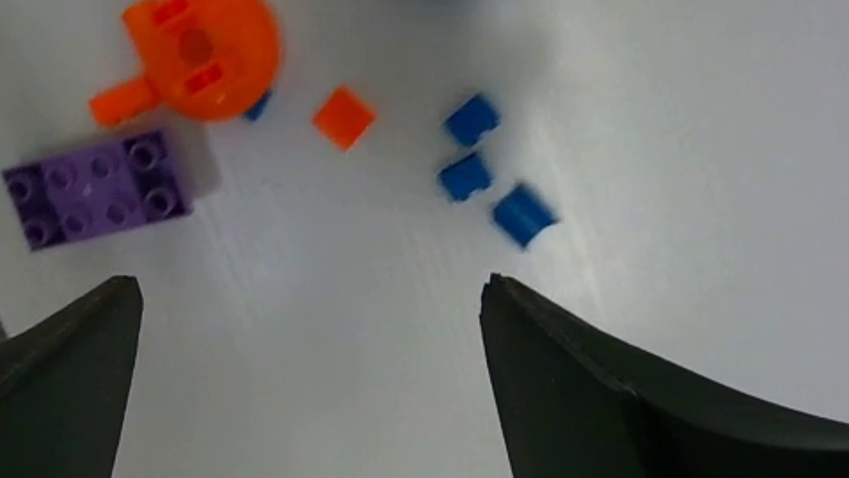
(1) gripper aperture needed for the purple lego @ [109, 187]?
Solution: 3.0 centimetres
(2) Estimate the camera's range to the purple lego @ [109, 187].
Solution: 23.4 centimetres
